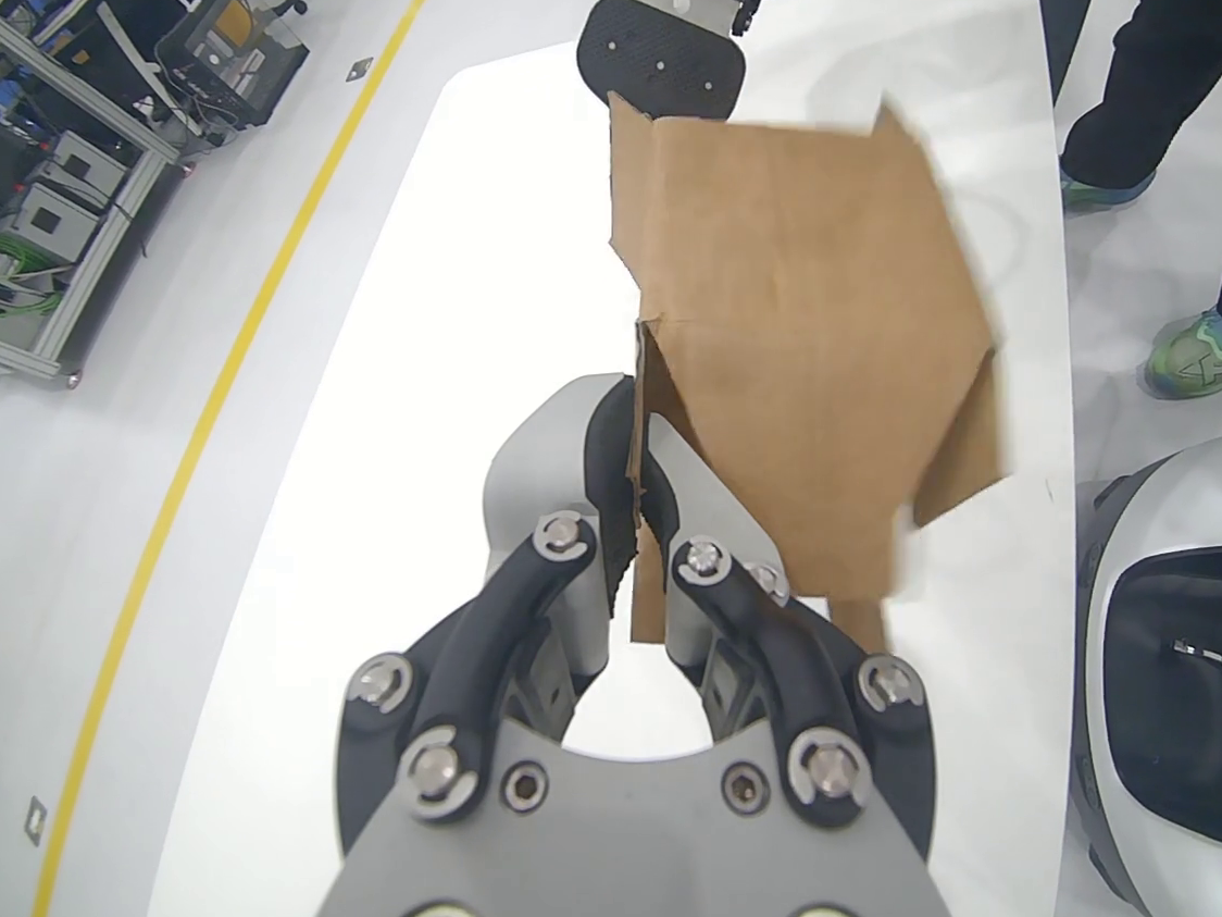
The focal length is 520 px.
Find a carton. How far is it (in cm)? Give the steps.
Location: (815, 334)
Endpoints: (636, 378), (994, 359)
Apparent size = √((994 − 636)² + (378 − 359)²) = 359 px
Physical size ≈ 8.7 cm
Distance = focal length × physical size ÷ apparent size = 520 × 8.7 ÷ 359 = 12.6 cm
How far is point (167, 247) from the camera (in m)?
2.184
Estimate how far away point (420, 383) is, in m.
0.455
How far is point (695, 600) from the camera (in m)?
0.082
